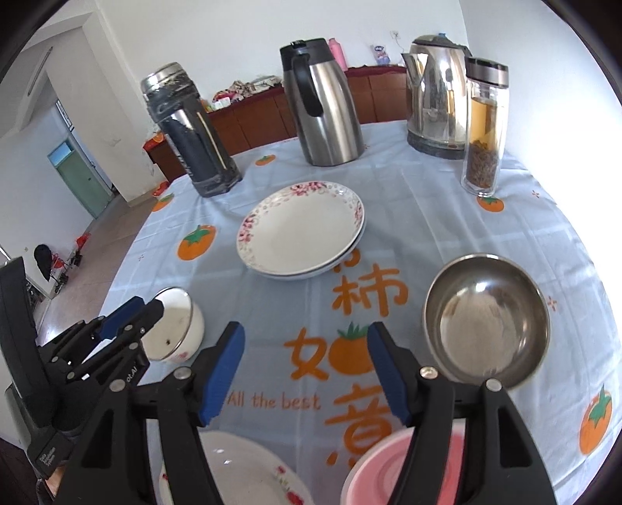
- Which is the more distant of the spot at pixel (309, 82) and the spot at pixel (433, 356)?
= spot at pixel (309, 82)
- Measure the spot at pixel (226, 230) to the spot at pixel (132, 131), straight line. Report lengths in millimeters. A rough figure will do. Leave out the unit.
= 3299
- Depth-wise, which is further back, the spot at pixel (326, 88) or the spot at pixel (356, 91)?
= spot at pixel (356, 91)
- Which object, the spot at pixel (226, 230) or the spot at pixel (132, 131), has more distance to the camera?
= spot at pixel (132, 131)
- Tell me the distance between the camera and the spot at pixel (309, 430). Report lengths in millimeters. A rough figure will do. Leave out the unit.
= 185
